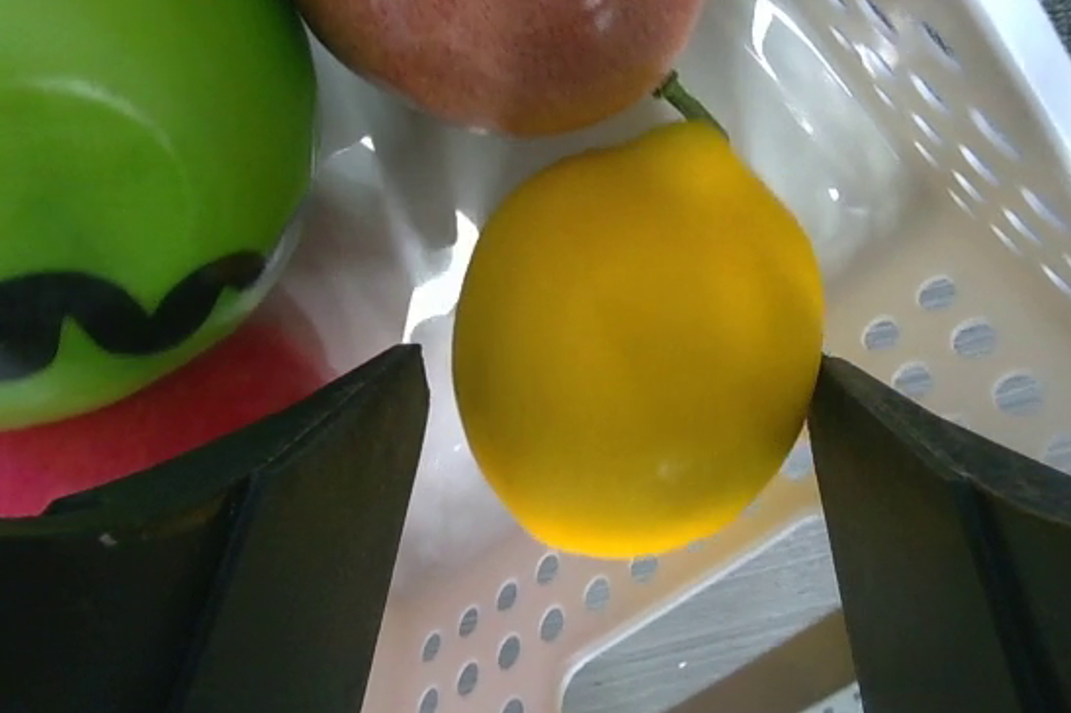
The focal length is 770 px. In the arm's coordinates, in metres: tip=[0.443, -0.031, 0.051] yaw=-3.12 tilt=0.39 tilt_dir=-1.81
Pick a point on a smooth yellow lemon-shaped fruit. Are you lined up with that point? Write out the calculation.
Smooth yellow lemon-shaped fruit: at (636, 340)
Where the gripper would land: (614, 362)
Error right in the picture ≈ 0.000 m
Error up in the picture ≈ 0.026 m
Picture right, in the arm's axes = (cos(yaw), sin(yaw)) = (cos(-3.12), sin(-3.12)) = (-1.000, -0.022)
Picture up, in the arm's axes = (-sin(yaw), cos(yaw)) = (0.022, -1.000)
Move = error right × picture right + error up × picture up = 0.000 × (-1.000, -0.022) + 0.026 × (0.022, -1.000) = (0.001, -0.026) m
New position = tip + move = (0.443, -0.031) + (0.001, -0.026) = (0.444, -0.057) m
Length of the move = √(0.001² + (-0.026)²) = 0.026 m
Lined up (within 0.02 m)? 0.026 ≥ 0.02, so no
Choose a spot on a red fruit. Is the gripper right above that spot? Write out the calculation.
Red fruit: at (118, 438)
Where the gripper would land: (614, 362)
Error right in the picture ≈ -0.077 m
Error up in the picture ≈ 0.011 m (as if seen from straight overhead; perspective puts the point's pixel below the landing spot)
Picture right, in the arm's axes = (cos(yaw), sin(yaw)) = (cos(-3.12), sin(-3.12)) = (-1.000, -0.022)
Picture up, in the arm's axes = (-sin(yaw), cos(yaw)) = (0.022, -1.000)
Move = error right × picture right + error up × picture up = -0.077 × (-1.000, -0.022) + 0.011 × (0.022, -1.000) = (0.077, -0.009) m
New position = tip + move = (0.443, -0.031) + (0.077, -0.009) = (0.520, -0.040) m
Length of the move = √(0.077² + (-0.009)²) = 0.078 m
Lined up (within 0.02 m)? 0.078 ≥ 0.02, so no
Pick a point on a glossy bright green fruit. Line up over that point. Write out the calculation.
Glossy bright green fruit: at (137, 96)
Where the gripper would land: (614, 362)
Error right in the picture ≈ -0.054 m
Error up in the picture ≈ 0.065 m
Picture right, in the arm's axes = (cos(yaw), sin(yaw)) = (cos(-3.12), sin(-3.12)) = (-1.000, -0.022)
Picture up, in the arm's axes = (-sin(yaw), cos(yaw)) = (0.022, -1.000)
Move = error right × picture right + error up × picture up = -0.054 × (-1.000, -0.022) + 0.065 × (0.022, -1.000) = (0.055, -0.064) m
New position = tip + move = (0.443, -0.031) + (0.055, -0.064) = (0.498, -0.095) m
Length of the move = √(0.055² + (-0.064)²) = 0.084 m
Lined up before moving (within 0.02 m)? 0.084 ≥ 0.02, so no
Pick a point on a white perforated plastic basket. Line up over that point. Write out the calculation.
White perforated plastic basket: at (1017, 252)
Where the gripper would land: (614, 362)
Error right in the picture ≈ 0.071 m
Error up in the picture ≈ 0.026 m
Picture right, in the arm's axes = (cos(yaw), sin(yaw)) = (cos(-3.12), sin(-3.12)) = (-1.000, -0.022)
Picture up, in the arm's axes = (-sin(yaw), cos(yaw)) = (0.022, -1.000)
Move = error right × picture right + error up × picture up = 0.071 × (-1.000, -0.022) + 0.026 × (0.022, -1.000) = (-0.070, -0.028) m
New position = tip + move = (0.443, -0.031) + (-0.070, -0.028) = (0.373, -0.059) m
Length of the move = √((-0.070)² + (-0.028)²) = 0.075 m
Lined up before moving (within 0.02 m)? 0.075 ≥ 0.02, so no
